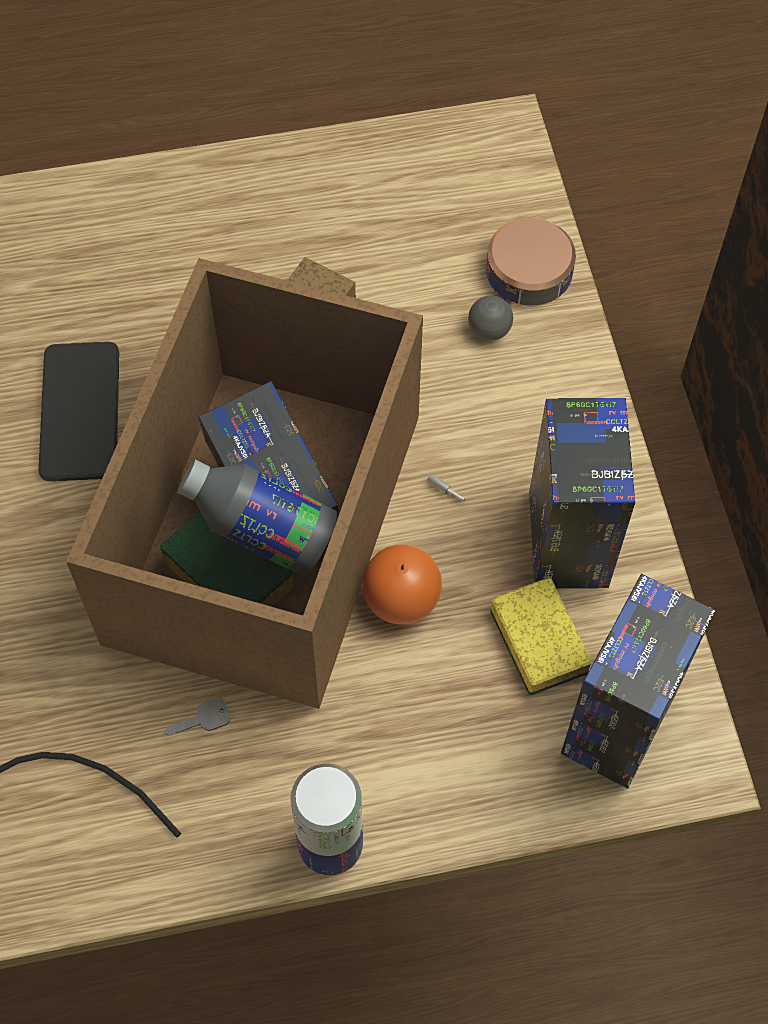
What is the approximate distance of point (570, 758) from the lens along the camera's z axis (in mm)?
1344

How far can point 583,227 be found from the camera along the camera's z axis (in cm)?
241.6

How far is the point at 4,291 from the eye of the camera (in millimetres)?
1558

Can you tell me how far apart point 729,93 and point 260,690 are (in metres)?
1.566

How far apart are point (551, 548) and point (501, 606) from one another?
7.4cm

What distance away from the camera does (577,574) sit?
139.0cm

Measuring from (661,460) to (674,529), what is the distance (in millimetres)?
108

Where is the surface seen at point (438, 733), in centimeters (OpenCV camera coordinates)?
(4.6, 18.7, 135.5)

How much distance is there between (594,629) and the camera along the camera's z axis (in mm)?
1399

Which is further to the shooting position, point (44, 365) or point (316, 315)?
point (44, 365)

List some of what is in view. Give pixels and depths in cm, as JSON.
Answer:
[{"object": "box", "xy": [635, 679], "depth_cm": 119.6}, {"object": "sponge", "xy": [224, 564], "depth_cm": 138.6}]

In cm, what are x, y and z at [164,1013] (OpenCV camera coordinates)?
(-25.9, 59.2, 189.3)

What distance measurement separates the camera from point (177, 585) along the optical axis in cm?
123.0

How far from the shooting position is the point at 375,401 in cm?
147.1

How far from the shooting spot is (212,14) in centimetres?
260.8

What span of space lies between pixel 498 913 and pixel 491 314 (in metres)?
0.810

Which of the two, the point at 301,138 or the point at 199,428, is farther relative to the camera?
the point at 301,138

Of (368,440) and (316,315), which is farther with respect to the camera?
(316,315)
